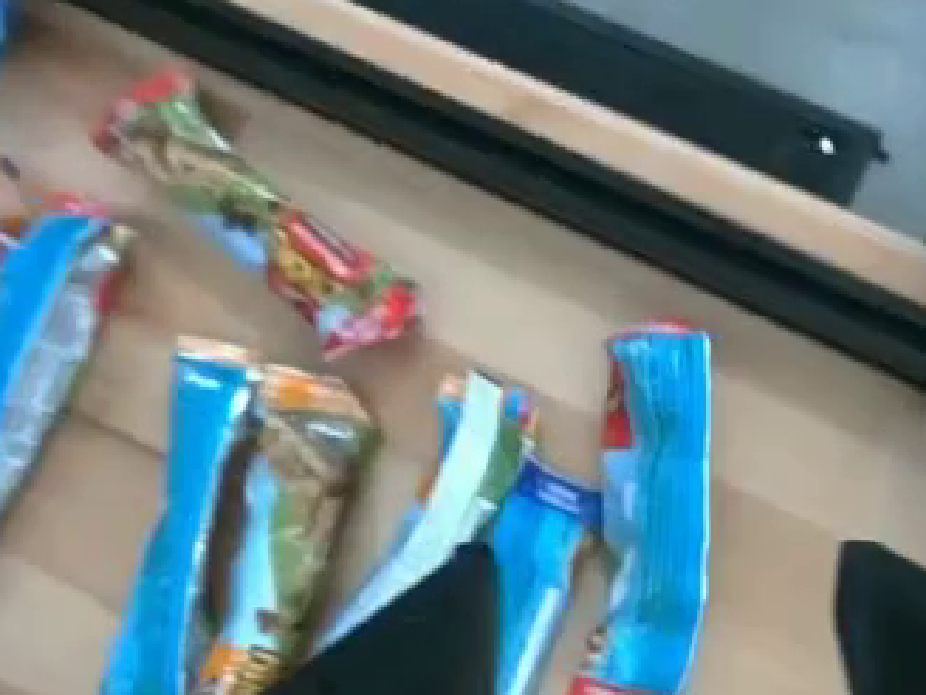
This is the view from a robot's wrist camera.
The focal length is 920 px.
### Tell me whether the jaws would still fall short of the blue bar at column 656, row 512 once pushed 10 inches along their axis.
No

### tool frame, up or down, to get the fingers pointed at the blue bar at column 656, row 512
Down

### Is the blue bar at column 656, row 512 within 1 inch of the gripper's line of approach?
No

